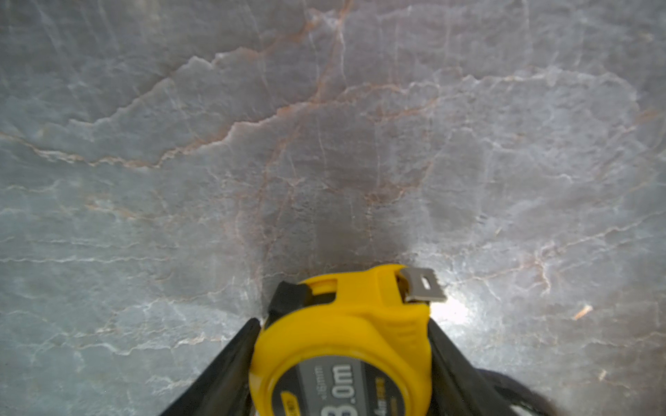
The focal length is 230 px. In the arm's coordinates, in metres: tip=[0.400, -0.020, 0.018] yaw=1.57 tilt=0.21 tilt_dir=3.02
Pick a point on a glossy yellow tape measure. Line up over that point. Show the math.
Glossy yellow tape measure: at (342, 345)
Where the gripper would land: (336, 333)
Offset right in the image ~ 0.001 m
Offset up in the image ~ 0.022 m, ignoring height (the point only appears below the landing spot because of the viewpoint)
Image right, in the arm's axes = (cos(yaw), sin(yaw)) = (cos(1.57), sin(1.57)) = (0.001, 1.000)
Image up, in the arm's axes = (-sin(yaw), cos(yaw)) = (-1.000, 0.001)
Move = offset right * image right + offset up * image up = 0.001 * (0.001, 1.000) + 0.022 * (-1.000, 0.001) = (-0.022, 0.001) m
Target = tip + move = (0.400, -0.020) + (-0.022, 0.001) = (0.378, -0.019) m
Distance to move = sqrt((-0.022)**2 + 0.001**2) = 0.022 m
Lined up to begin with (within 0.02 m)? 0.022 >= 0.02, so no
